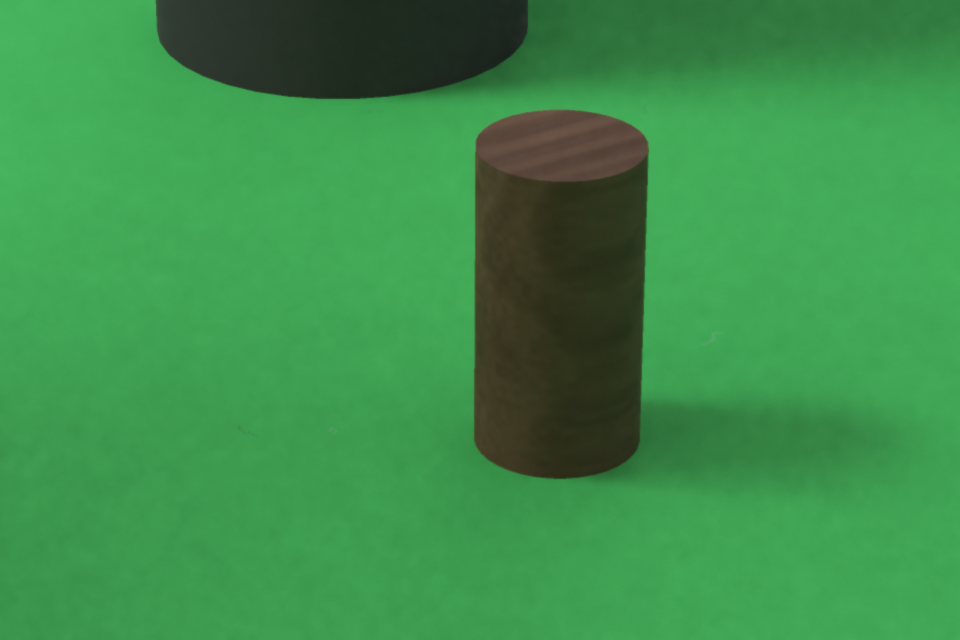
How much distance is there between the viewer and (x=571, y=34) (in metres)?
0.798

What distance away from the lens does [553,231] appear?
0.590 m

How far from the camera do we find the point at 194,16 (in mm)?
770

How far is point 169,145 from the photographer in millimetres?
741

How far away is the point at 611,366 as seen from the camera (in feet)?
1.986

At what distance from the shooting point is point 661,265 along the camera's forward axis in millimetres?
690

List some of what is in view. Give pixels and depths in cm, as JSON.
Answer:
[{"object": "cylinder", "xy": [559, 292], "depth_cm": 59.5}]

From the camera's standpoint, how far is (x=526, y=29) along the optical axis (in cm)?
79.7

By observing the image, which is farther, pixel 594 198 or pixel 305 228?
pixel 305 228

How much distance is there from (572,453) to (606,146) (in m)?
0.056

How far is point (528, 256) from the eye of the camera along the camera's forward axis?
59.3 centimetres

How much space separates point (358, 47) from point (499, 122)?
156mm

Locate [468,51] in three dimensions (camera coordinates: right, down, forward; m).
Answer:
(-0.003, -0.061, 0.771)

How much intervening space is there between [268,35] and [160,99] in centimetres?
2.9

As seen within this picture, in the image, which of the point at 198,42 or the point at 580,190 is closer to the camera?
the point at 580,190

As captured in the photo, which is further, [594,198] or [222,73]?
[222,73]

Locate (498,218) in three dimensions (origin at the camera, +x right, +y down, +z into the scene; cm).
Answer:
(0.3, -1.8, 59.4)

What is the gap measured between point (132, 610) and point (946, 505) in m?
0.147
